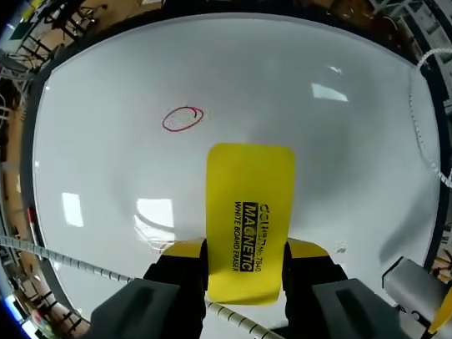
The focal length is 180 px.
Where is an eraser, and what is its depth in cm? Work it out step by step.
Location: (249, 186)
Endpoints: (205, 223), (289, 225)
Apparent size = √((289 − 205)² + (225 − 223)²) = 84 px
True size ≈ 4.4 cm
Distance from the camera = focal length × true size / apparent size = 180 × 4.4 / 84 = 9.4 cm
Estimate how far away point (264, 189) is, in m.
0.088
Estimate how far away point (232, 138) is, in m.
0.180
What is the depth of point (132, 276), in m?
0.167
